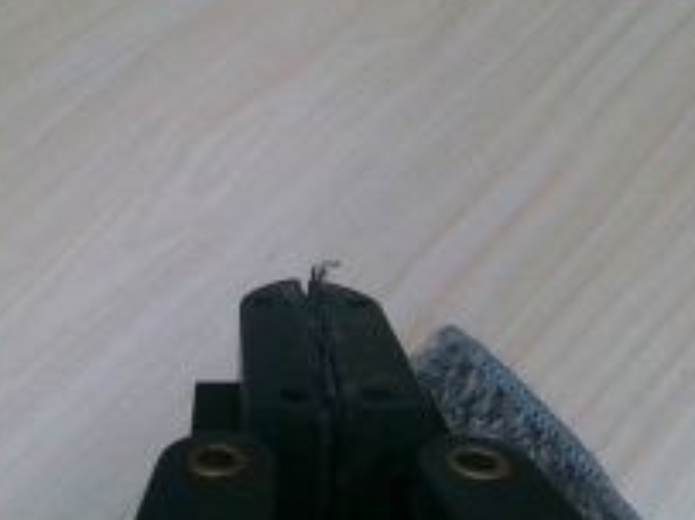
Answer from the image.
Q: need distance the surface at 576,343 to the surface at 63,425
In centimetres, please. A rough figure will do.
A: 14 cm.
Q: Guess how far the surface at 302,497 is from the lens. In centimetres, please. A rough figure will do.
A: 8 cm.
Q: So how much further back is the surface at 25,162 than the surface at 63,425, then in centimetres? A rough figure will do.
A: 3 cm.
Q: Let me know the depth of the surface at 576,343. In centimetres, please. A rough figure will do.
A: 21 cm.
Q: Tell me how far into the scene the surface at 361,35 sits, measured from the camera. In centimetres, please. A rough figure will do.
A: 25 cm.
Q: Where along the depth axis is the surface at 207,118, counting from the camera in centimetres? A rough figure will do.
A: 24 cm.
Q: What distance is the surface at 296,155 from the camera at in centimetres? A rough figure will do.
A: 23 cm.
Q: How far off is the surface at 296,155 from the surface at 302,497 in centimetres? A rough figure will do.
A: 16 cm.
